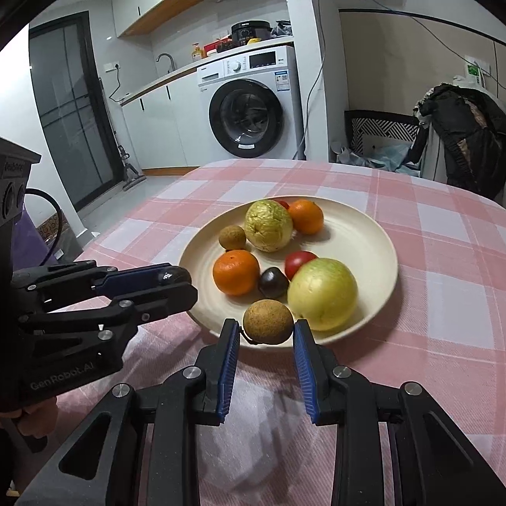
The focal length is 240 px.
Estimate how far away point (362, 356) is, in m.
0.150
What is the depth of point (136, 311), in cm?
11.3
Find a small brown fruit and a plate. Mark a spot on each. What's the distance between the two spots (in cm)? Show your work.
Small brown fruit: pixel (268, 320), depth ≈ 11.5 cm
Plate: pixel (352, 238), depth ≈ 23.0 cm
Difference across the image ≈ 10.4 cm
Depth difference = 23.0 - 11.5 = 11.5 cm
Straight-line distance = sqrt(difference across the image^2 + depth difference^2) = sqrt(10.4^2 + 11.5^2) = 15.5 cm
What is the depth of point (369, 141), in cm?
130.8
